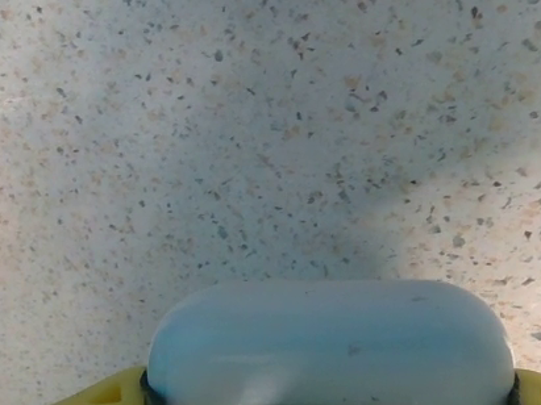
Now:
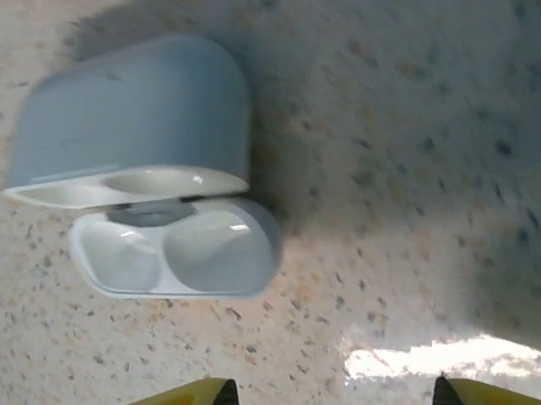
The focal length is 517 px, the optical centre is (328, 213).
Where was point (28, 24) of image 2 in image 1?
out of view
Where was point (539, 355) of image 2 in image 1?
out of view
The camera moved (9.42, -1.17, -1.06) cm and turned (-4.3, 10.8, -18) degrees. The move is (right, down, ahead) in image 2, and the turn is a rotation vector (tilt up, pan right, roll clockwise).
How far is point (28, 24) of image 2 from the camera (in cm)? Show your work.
Match in image 1: out of view, so can't triangulate
Depth: about 12.9 cm
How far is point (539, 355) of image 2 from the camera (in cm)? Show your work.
Match in image 1: out of view, so can't triangulate
Depth: about 10.1 cm
